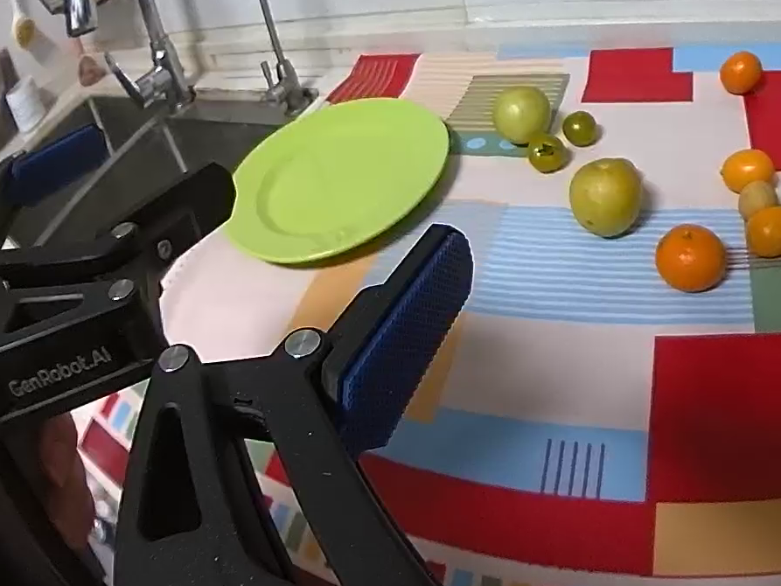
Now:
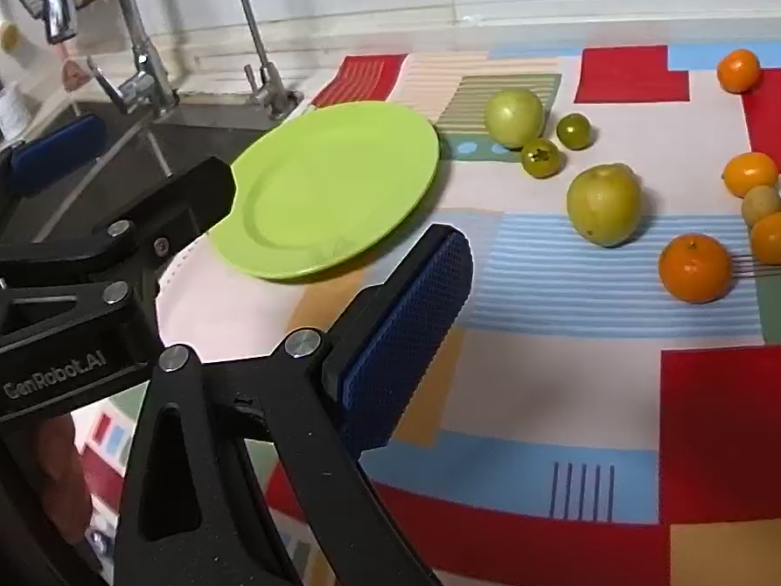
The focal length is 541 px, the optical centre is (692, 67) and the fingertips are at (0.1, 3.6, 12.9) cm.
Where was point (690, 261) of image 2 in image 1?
[685, 251]
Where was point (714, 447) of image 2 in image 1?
[703, 429]
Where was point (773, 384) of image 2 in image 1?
[764, 371]
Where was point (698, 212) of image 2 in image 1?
[695, 205]
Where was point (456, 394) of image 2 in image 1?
[456, 373]
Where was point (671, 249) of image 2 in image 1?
[667, 239]
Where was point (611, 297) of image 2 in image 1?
[609, 285]
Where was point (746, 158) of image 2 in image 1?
[744, 155]
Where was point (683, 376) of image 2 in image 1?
[676, 361]
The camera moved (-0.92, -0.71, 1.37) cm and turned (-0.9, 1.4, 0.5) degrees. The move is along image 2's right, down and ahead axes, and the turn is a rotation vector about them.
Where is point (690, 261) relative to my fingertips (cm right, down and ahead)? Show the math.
Match in image 1: (685, 251)
Lens distortion: too large to triangulate
Depth ≈ 28.5 cm
Right of the camera ≈ -0.1 cm
Down from the camera ≈ 10.7 cm
Offset = (right, down, depth) − fingertips = (-0.1, 10.7, 28.5) − (0.1, 3.6, 12.9) = (-0.2, 7.1, 15.6) cm
If I closed now, would that point be between the fingertips? no
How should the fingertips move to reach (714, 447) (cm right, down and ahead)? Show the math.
Match in image 1: (703, 429)
Lens distortion: too large to triangulate
Depth ≈ 21.2 cm
Right of the camera ≈ 1.1 cm
Down from the camera ≈ 18.2 cm
Offset = (right, down, depth) − fingertips = (1.1, 18.2, 21.2) − (0.1, 3.6, 12.9) = (1.0, 14.6, 8.3) cm
If I closed now, would that point be between the fingertips? no
